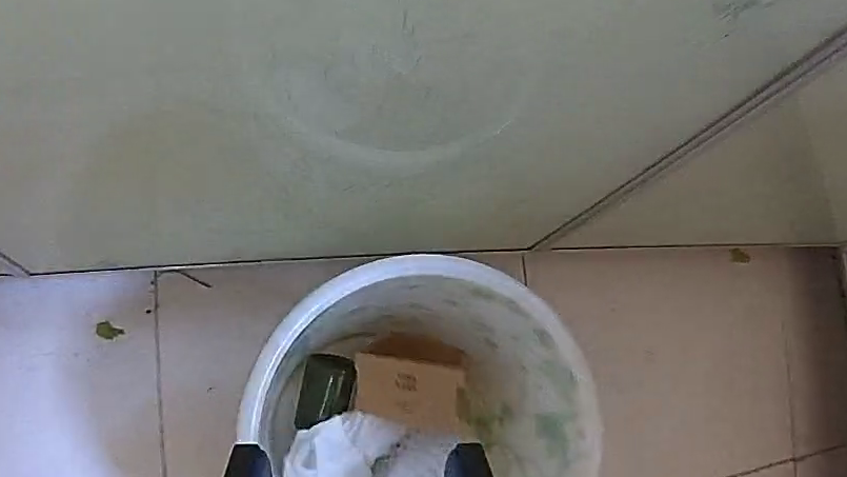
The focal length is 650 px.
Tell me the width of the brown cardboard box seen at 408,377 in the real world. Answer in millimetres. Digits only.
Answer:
60
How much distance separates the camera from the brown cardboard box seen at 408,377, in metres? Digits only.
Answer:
0.362
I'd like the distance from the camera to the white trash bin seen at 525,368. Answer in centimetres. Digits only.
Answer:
35.2
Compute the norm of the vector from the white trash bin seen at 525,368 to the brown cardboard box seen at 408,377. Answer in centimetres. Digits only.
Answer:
6.6
